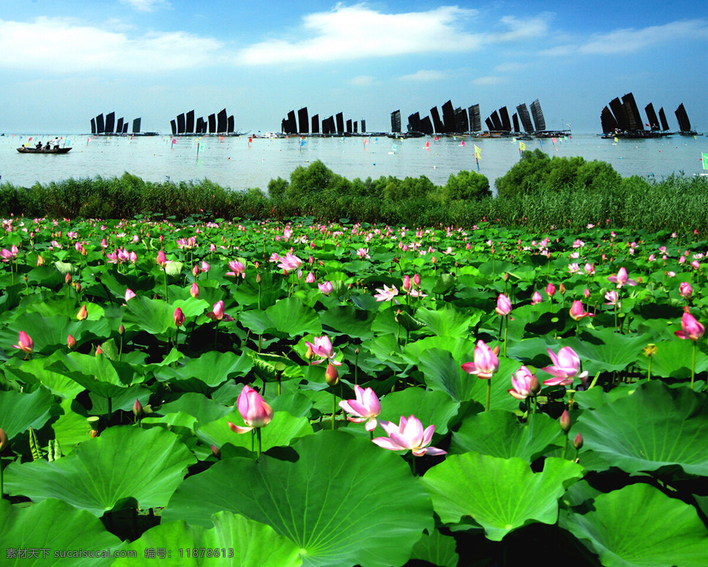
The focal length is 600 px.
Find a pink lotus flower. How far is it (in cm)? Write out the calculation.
Position in the image: (408, 437)
Endpoints: (372, 439), (446, 451)
Size in the image = sqrt((446 - 372)^2 + (451 - 439)^2) = 75 px
Real size ≈ 20.8 cm
Distance = focal length * real size / size in the image = 600 * 20.8 / 75 = 166.4 cm
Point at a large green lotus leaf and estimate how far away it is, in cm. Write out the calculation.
Position in the image: (499, 490)
Endpoints: (428, 490), (581, 476)
Size in the image = sqrt((581 - 428)^2 + (490 - 476)^2) = 154 px
Real size ≈ 42.3 cm
Distance = focal length * real size / size in the image = 600 * 42.3 / 154 = 164.8 cm
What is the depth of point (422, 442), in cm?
167.4
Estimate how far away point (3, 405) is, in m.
1.72
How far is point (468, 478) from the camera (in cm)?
167.2
